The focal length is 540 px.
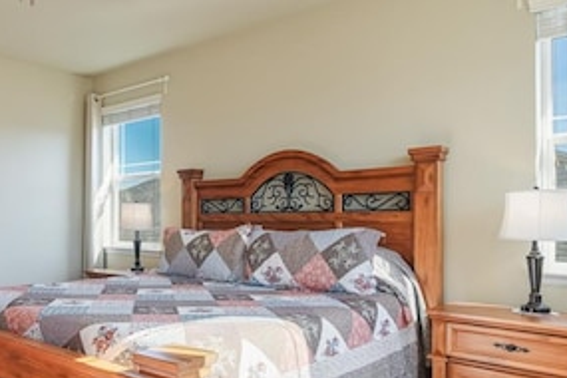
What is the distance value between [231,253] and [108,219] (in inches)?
93.4

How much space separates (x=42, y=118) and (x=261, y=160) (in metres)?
2.42

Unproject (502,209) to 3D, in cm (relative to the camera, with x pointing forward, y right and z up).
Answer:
(326, 114, -13)

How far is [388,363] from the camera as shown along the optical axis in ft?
8.92

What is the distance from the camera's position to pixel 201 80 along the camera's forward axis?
4.55m

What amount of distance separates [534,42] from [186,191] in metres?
2.50

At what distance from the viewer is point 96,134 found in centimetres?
527

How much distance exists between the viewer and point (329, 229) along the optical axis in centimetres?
354

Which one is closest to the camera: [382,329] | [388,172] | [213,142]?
[382,329]

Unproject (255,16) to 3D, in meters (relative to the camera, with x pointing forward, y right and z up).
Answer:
(4.08, -0.24, 1.24)

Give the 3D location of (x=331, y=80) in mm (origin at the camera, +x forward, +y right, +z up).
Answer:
(3883, 278, 722)

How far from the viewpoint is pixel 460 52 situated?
11.3 feet

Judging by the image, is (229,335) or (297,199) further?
(297,199)

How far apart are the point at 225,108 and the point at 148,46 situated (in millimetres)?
923

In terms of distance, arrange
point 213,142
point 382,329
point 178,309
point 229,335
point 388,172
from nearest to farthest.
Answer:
1. point 229,335
2. point 178,309
3. point 382,329
4. point 388,172
5. point 213,142

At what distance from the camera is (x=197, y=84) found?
4573mm

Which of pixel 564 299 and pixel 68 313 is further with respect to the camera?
pixel 564 299

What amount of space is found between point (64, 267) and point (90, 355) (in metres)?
3.69

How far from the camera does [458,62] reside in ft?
11.3

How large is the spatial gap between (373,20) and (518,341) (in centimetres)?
213

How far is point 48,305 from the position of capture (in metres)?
2.20

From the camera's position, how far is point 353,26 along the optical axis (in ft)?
12.5

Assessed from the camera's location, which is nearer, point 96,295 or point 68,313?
point 68,313
